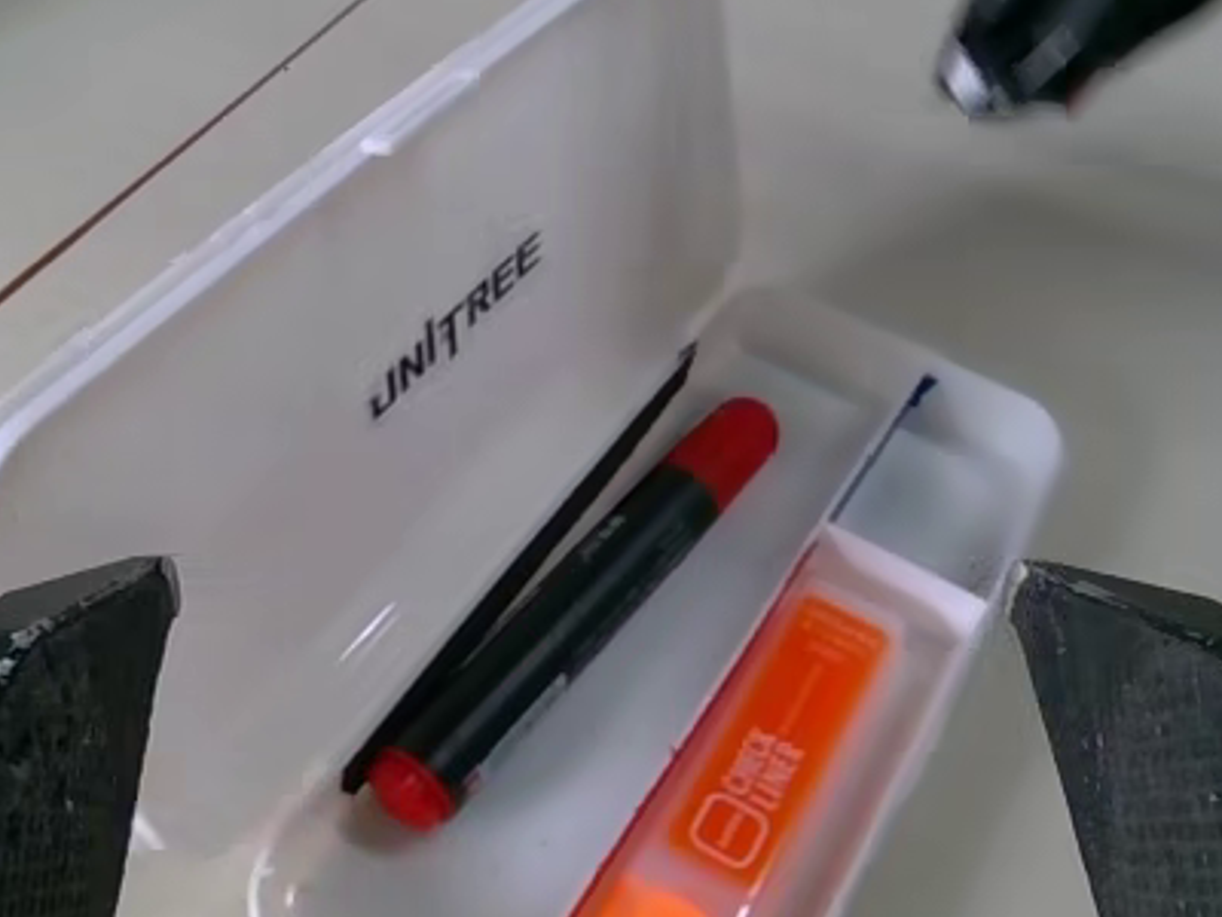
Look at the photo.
grip width for the marker near (612,570) (centimeters): 1.7
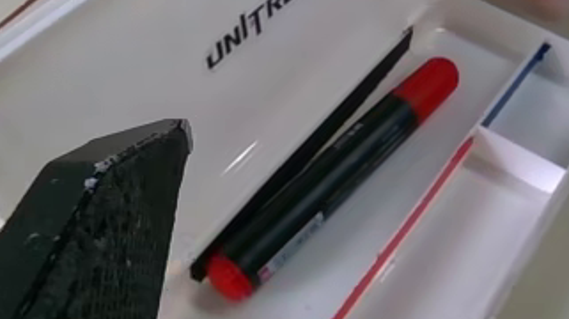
grip width for the red marker near (296,213) (centimeters): 1.8
